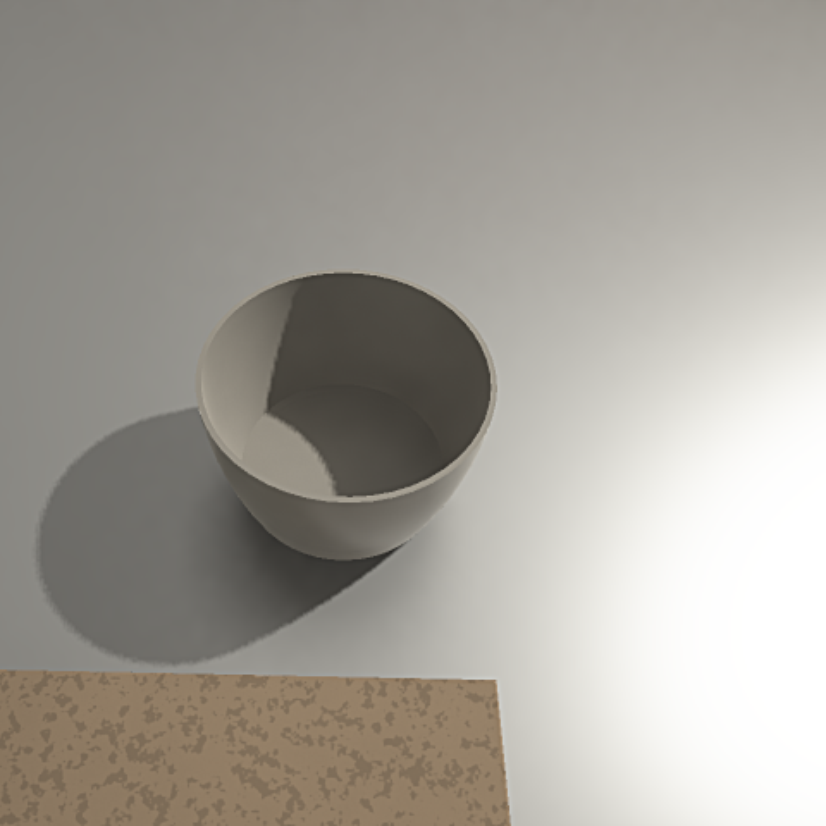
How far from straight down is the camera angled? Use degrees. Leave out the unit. 38
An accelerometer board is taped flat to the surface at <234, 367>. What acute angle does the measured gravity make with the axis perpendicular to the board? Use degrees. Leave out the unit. 80
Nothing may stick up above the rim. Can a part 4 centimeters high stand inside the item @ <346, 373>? yes
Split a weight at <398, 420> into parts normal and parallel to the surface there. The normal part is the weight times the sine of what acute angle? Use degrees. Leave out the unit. 90
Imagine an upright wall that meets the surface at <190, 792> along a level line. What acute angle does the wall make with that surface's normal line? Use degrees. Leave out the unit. 0
